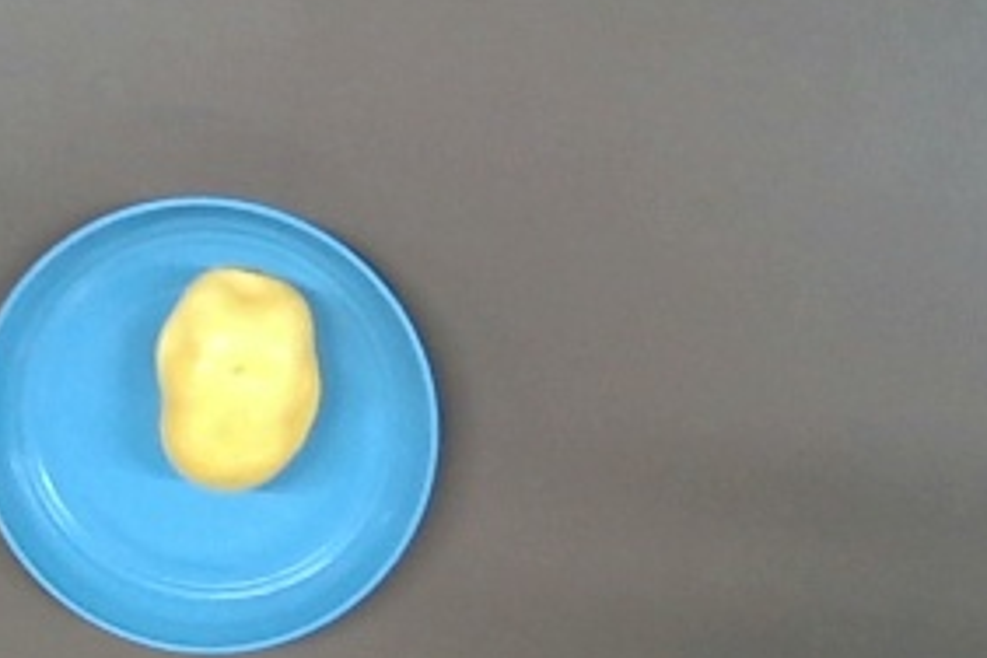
Tell me how wide the potato located at (239, 383) is. In centimetres, please.
6.5 cm
How far is the potato located at (239, 383) away from the plate located at (75, 488), in centimetres?
10.8 cm
Give me the range from the camera to the potato located at (239, 383). In centimetres, please.
54.0 cm
